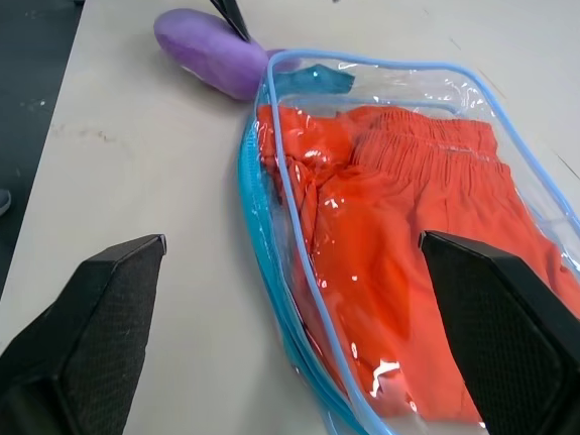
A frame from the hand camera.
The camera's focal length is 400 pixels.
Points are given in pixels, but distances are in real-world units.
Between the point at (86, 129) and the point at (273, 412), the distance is 20.8cm.
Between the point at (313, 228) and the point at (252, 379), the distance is 7.6cm.
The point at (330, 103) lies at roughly 28.7cm from the camera.
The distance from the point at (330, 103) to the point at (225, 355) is 19.0cm.
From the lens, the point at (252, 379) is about 17.3cm away.
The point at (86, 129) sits 25.5cm from the camera.
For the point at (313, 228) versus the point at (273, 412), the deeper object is the point at (313, 228).
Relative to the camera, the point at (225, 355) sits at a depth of 17.7cm.
